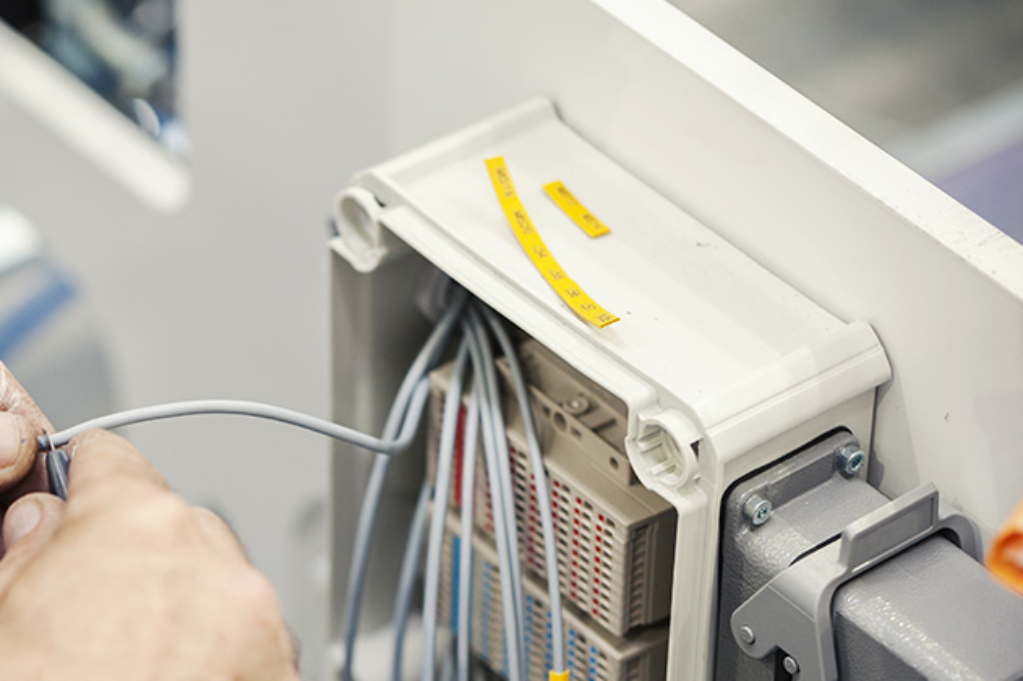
How far from the camera would you say the metal latch on socket located at column 824, row 574 is? Answer in centimetres. Number only.
Answer:
62.8
